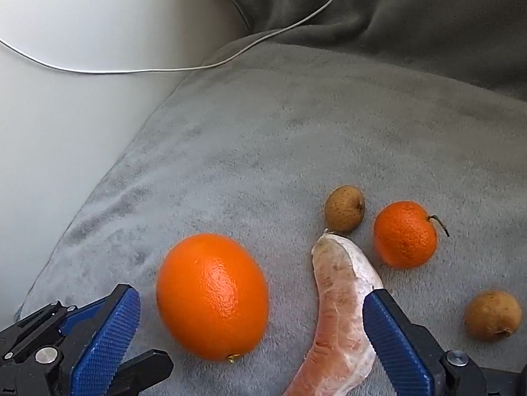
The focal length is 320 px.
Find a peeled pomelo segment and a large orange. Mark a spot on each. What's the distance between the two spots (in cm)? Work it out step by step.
Peeled pomelo segment: at (339, 360), depth ≈ 13.3 cm
Large orange: at (213, 295), depth ≈ 15.2 cm
Difference in the image plane ≈ 6.7 cm
Depth difference = 15.2 - 13.3 = 1.9 cm
Total distance = √(difference in the image plane² + depth difference²) = √(6.7² + 1.9²) = 7.0 cm
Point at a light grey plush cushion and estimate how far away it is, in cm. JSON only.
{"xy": [394, 110], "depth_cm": 21.3}
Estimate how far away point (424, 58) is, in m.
0.239
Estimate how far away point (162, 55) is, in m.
0.339
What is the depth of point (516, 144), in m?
0.156
